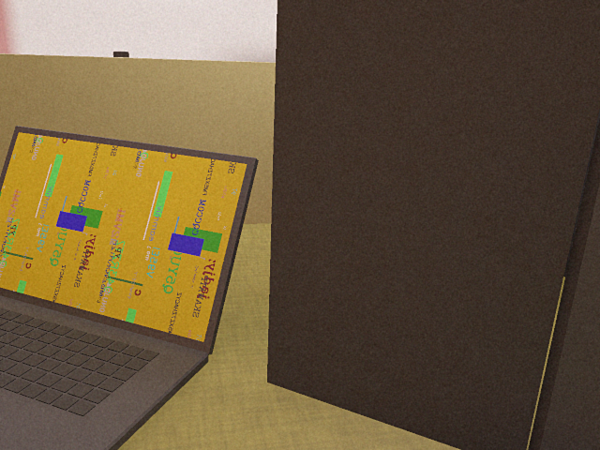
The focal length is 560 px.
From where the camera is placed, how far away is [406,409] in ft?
1.644

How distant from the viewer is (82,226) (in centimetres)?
67.6

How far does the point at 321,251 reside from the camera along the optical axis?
496 mm

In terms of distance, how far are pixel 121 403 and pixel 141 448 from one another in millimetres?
53

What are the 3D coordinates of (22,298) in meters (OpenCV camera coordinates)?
(-0.337, 0.089, 0.683)

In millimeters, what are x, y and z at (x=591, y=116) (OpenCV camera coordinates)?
(193, -72, 372)

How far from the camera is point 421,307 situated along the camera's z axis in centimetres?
46.7

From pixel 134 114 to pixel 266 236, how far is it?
0.371 metres

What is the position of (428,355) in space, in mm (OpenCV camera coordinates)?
(109, 111, 476)

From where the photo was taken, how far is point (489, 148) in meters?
0.407

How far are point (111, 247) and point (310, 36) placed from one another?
35.9 cm

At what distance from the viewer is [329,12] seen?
0.433 metres

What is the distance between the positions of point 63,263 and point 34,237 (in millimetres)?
59

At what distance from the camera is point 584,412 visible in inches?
17.42

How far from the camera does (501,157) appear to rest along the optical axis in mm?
405

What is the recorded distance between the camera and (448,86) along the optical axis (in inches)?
16.06
